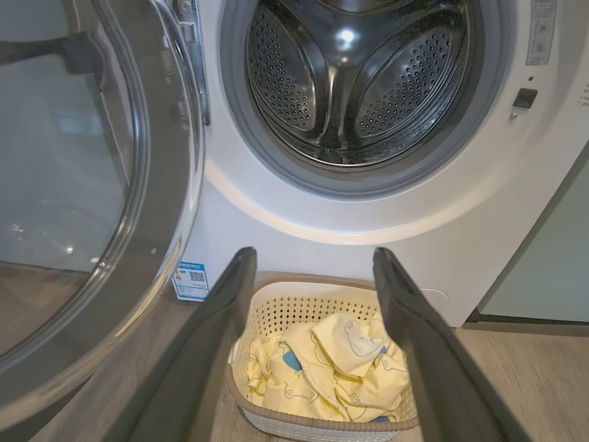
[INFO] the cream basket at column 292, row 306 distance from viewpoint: 0.540 m.
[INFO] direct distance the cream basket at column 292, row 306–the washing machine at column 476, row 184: 0.356 m.
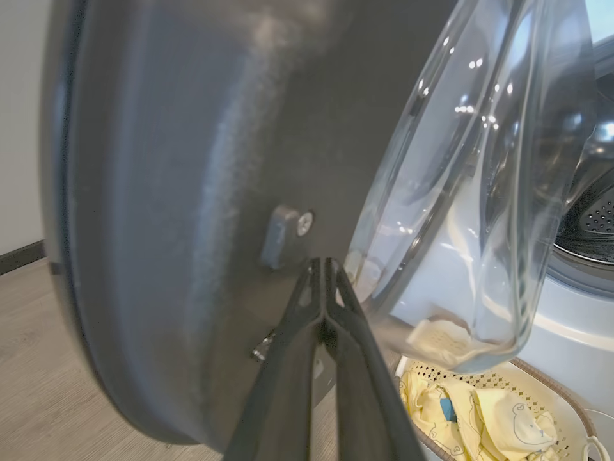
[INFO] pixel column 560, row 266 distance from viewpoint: 0.425 m.
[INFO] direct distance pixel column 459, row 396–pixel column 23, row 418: 0.695 m.
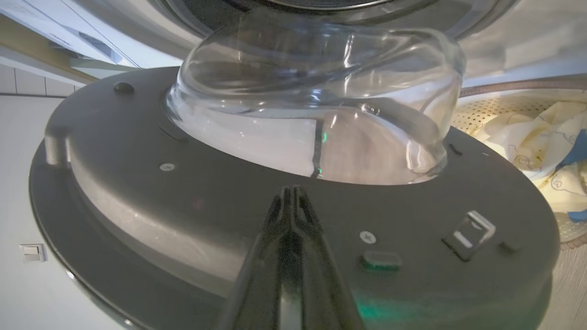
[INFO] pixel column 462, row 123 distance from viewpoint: 0.426 m.
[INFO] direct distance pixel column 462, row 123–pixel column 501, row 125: 0.071 m.
